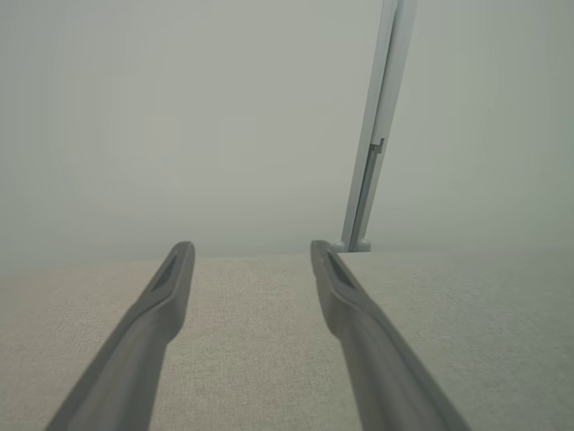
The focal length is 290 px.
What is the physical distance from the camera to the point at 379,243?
82.7cm

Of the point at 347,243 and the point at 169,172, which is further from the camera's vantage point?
the point at 347,243

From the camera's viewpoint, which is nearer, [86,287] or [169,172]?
[86,287]

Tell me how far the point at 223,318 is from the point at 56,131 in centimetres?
51.1

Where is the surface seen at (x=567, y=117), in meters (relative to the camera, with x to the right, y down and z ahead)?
(0.719, -0.253, 0.796)

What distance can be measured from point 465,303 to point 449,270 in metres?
0.088

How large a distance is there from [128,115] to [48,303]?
38.8 centimetres

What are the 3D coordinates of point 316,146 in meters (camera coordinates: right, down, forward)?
(0.065, -0.155, 0.673)

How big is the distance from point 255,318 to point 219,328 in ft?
0.127

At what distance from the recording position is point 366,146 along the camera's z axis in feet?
2.333

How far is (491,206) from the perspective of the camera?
0.854m

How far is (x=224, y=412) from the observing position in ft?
0.663

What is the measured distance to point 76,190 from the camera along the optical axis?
559 millimetres

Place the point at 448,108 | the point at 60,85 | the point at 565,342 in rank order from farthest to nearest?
the point at 448,108
the point at 60,85
the point at 565,342

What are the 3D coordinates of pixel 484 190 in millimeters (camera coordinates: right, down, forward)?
(526, -67, 829)

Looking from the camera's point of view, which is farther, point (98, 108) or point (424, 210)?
point (424, 210)

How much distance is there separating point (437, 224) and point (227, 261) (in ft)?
2.178

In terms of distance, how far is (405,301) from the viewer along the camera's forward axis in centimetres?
34.8

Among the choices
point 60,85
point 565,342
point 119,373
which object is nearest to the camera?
point 119,373

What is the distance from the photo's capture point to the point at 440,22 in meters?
0.645

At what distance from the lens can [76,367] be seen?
0.720 feet

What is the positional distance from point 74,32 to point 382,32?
58.7 cm

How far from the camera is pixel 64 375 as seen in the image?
0.695 ft
